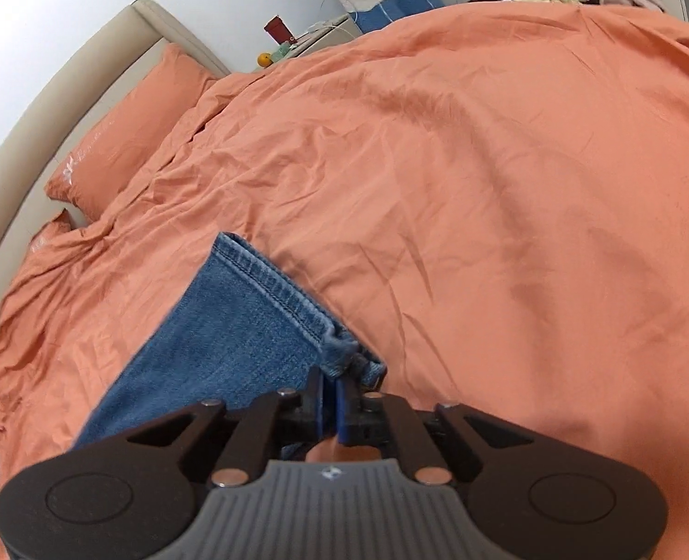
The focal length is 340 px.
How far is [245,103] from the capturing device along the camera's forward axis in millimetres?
558

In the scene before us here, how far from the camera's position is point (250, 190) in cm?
30.2

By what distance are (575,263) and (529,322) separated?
0.03 m

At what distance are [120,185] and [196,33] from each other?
2.597ft

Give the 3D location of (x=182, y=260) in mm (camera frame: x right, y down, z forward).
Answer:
(-164, -21, 321)

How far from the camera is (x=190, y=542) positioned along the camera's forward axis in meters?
0.04

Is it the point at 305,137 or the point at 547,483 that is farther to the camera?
the point at 305,137

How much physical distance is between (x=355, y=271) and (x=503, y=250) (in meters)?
0.08

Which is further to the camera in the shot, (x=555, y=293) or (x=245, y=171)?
(x=245, y=171)

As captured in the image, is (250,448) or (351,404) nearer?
(250,448)

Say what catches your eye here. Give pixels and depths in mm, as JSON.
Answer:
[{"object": "hem", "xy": [287, 289], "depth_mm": 174}]

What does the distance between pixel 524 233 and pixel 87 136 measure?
4.181ft

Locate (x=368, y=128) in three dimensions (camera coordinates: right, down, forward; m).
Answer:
(0.020, -0.123, 0.259)

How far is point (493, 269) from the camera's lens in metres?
0.14

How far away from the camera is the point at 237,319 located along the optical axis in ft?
0.62

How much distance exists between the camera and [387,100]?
0.25 meters

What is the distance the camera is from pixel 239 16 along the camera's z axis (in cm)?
114.7

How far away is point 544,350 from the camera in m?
0.11
